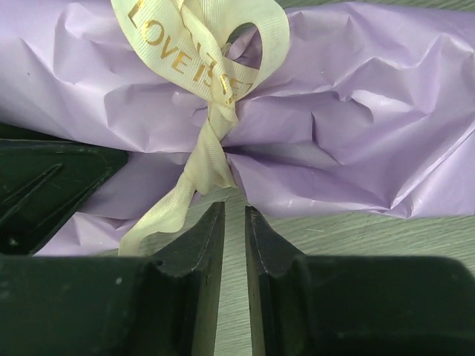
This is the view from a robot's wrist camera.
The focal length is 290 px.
[request] In this photo, would you say the lilac paper located at (x=360, y=126) is down or up from the cream ribbon located at (x=179, y=36)?
[reply] down
[request] which direction does the cream ribbon located at (x=179, y=36) need to be dragged to reach the lilac paper located at (x=360, y=126), right or left?
[reply] right
[request] Does pushing the gripper 30 millimeters ahead make its fingertips undershoot the cream ribbon located at (x=179, y=36)? (Y/N)
[reply] Y.
